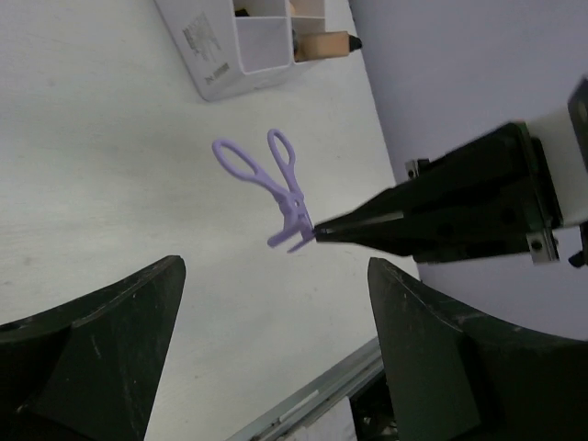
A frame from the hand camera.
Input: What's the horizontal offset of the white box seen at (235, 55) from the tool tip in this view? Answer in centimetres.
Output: The horizontal offset in the image from the tool tip to the white box seen at (235, 55) is 4.9cm left.
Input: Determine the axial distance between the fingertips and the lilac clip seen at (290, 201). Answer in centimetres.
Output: Looking down the gripper's axis, the fingertips are behind the lilac clip seen at (290, 201) by 8.5cm.
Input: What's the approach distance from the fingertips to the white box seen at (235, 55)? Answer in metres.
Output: Ignoring sideways offset, the white box seen at (235, 55) is ahead of the fingertips along the gripper's pointing direction by 0.278m.
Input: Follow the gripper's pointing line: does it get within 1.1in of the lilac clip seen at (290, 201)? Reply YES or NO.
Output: NO
